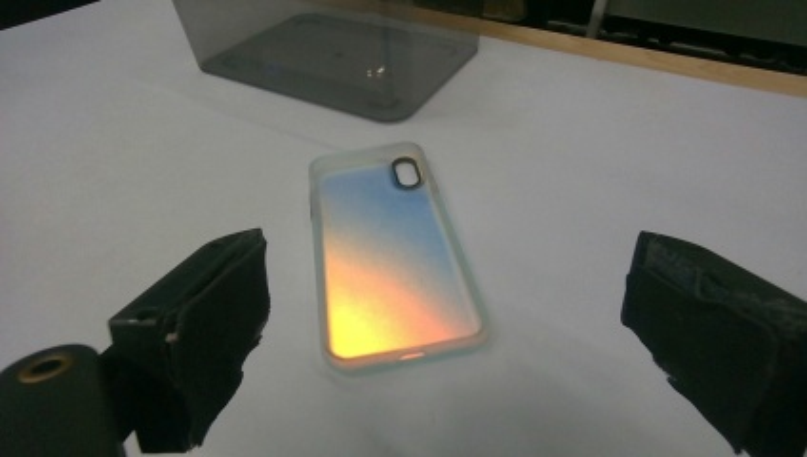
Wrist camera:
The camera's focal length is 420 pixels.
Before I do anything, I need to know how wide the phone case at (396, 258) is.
7.5 centimetres
